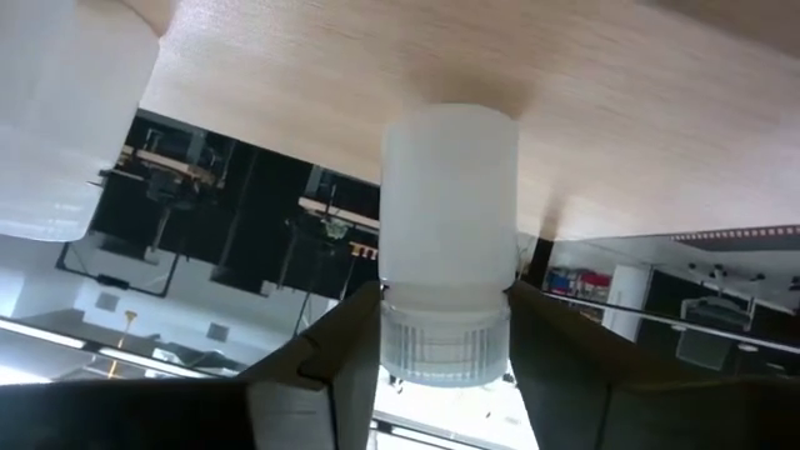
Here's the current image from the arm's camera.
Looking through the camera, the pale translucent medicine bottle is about 9.6 cm away.
